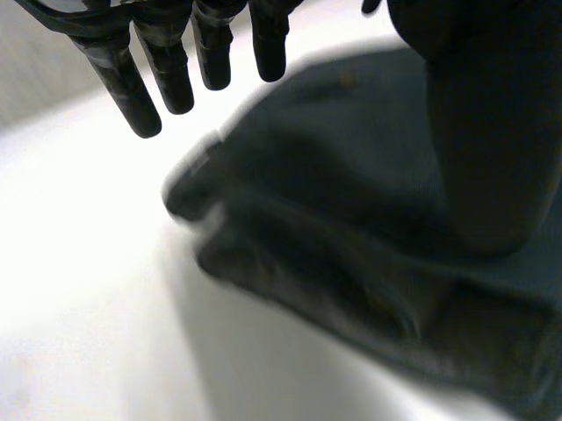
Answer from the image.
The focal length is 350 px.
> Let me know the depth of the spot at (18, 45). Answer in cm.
56.4
